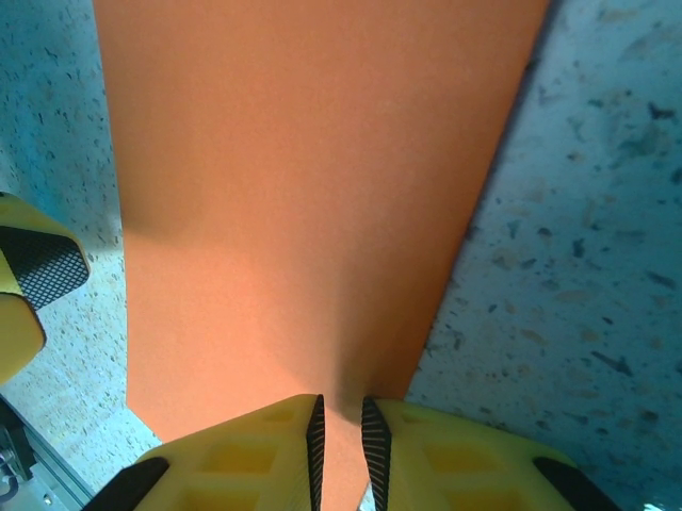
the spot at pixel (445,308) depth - 7.2 cm.
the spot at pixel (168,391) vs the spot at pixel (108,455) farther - The spot at pixel (108,455).
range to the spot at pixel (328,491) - 11.2 cm.
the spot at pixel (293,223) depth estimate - 8.6 cm.
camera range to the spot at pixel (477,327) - 7.0 cm.
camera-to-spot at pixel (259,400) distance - 11.7 cm.
